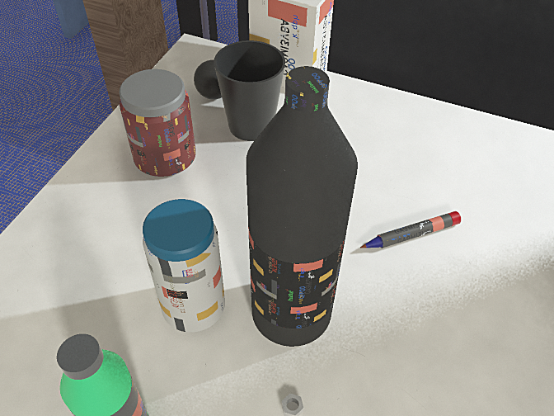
Q: Estimate the true distance between the bottle seen at (298, 212) and the spot at pixel (394, 149). Use inches. A rough figure will do.
A: 16 in
Q: Straight-line distance, the spot at pixel (79, 377) to the nut seen at (294, 399) (inches)? A rough figure will do.
A: I'd say 9 in.
Q: What depth does the camera see the marker seen at (414, 230) at (inches)? A rough figure will do.
A: Estimated at 26 in.
Q: In this picture, how far from the camera is the nut seen at (294, 399) (inches)? A rough figure will do.
A: Maybe 22 in.
Q: Please compare the cup seen at (249, 96) and the bottle seen at (298, 212) and say which is nearer to the camera.
A: The bottle, it seems.
Q: quick q: the spot at pixel (218, 54) under 60 in from the cam?
A: Yes
Q: Please tell me the depth of the spot at pixel (181, 197) as seen from the camera. Use inches. A rough figure will do.
A: I'd say 28 in.
Q: Check if the spot at pixel (394, 149) is closer to camera than the spot at pixel (183, 247).
A: No
